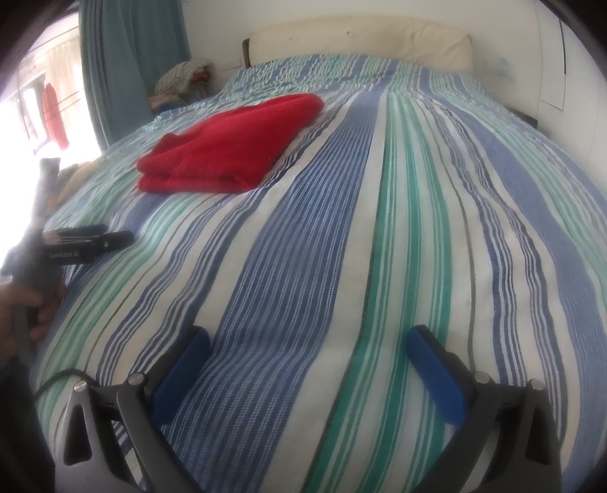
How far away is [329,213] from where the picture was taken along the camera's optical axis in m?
0.148

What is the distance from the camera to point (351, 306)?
10.4 centimetres

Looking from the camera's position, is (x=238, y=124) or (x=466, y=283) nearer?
(x=466, y=283)

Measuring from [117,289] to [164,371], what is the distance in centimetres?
10.6

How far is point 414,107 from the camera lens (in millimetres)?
323

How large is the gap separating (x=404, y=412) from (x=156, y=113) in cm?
229.4

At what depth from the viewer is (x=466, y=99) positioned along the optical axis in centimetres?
54.0

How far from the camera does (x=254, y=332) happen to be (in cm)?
9.9

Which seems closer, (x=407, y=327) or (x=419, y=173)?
(x=407, y=327)

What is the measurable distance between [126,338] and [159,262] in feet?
0.196

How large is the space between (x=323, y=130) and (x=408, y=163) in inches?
5.27

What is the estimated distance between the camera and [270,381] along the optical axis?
0.084m

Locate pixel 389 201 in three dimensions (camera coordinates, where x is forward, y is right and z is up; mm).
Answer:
(152, 57, 42)

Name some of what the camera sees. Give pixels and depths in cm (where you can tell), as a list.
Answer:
- bedspread (417, 227): 13.3 cm
- blue curtain (132, 57)
- red garment (231, 151): 19.7 cm

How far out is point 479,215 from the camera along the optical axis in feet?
0.433

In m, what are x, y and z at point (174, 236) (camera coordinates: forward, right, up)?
(0.157, -0.101, 0.019)

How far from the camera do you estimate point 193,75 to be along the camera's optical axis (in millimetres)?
1391

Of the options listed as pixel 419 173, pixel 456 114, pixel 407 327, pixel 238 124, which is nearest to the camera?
pixel 407 327
